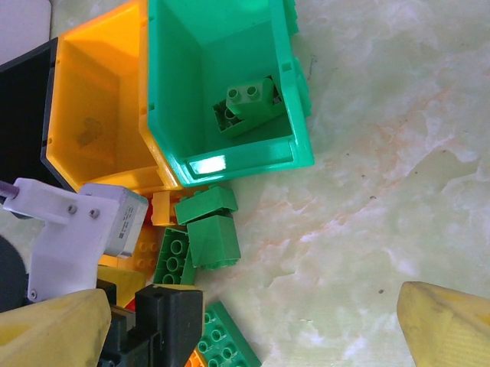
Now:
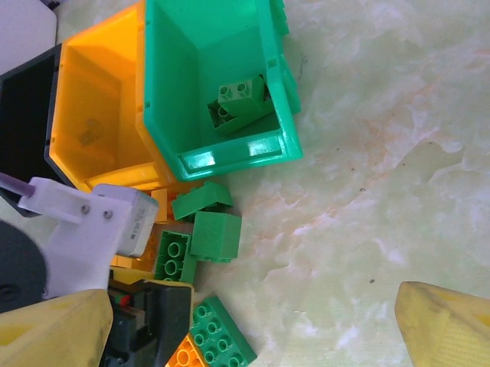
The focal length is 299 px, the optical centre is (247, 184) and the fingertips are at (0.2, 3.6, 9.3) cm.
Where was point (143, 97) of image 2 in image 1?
[147, 98]
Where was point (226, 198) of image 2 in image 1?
[231, 203]
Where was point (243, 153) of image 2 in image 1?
[252, 159]
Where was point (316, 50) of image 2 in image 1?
[326, 49]
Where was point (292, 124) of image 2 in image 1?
[304, 130]
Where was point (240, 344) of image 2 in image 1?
[245, 352]
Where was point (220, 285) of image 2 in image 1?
[224, 291]
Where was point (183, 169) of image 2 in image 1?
[188, 174]
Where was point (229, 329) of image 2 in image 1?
[234, 336]
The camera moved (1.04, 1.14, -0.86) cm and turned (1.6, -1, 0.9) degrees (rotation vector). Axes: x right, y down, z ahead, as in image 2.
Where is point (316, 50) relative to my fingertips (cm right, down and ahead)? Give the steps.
Same point in image 1: (326, 49)
Lens distortion: small
Without the rotation = (326, 49) rotated by (-1.6, 1, -0.9) degrees = (329, 57)
Shift in x = 329 - 316 = 13 px
Pixels from centre = 329 - 247 = 82 px
Depth = (focal length * move right - pixels from centre * move ahead) / shift = (299 * 1.04 - 82 * (-0.86)) / 13 = (310.96 - (-70.52)) / 13 = 381.48 / 13 = 29.3 cm
Right of the camera ≈ 6.9 cm
Down from the camera ≈ -13.3 cm
From the fingertips = (right, down, depth) - fingertips = (6.9, -13.3, 29.3) - (0.2, 3.6, 9.3) = (6.7, -16.9, 20.0) cm
Is that point where the fingertips would close? no
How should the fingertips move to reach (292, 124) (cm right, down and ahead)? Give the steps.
Same point in image 1: (304, 130)
Lens distortion: small
Without the rotation = (304, 130) rotated by (-1.6, 1, -0.9) degrees = (308, 137)
Shift in x = 308 - 292 = 16 px
Pixels from centre = 308 - 247 = 61 px
Depth = (focal length * move right - pixels from centre * move ahead) / shift = (299 * 1.04 - 61 * (-0.86)) / 16 = (310.96 - (-52.46)) / 16 = 363.42 / 16 = 22.7 cm
Right of the camera = (x - centre x) * depth / focal length = (292 - 247) * 22.7 / 299 = 3.4 cm
Down from the camera = (y - centre y) * depth / focal length = (124 - 184) * 22.7 / 299 = -4.6 cm
From the fingertips = (right, down, depth) - fingertips = (3.4, -4.6, 22.7) - (0.2, 3.6, 9.3) = (3.2, -8.2, 13.4) cm
Is that point where the fingertips would close? no
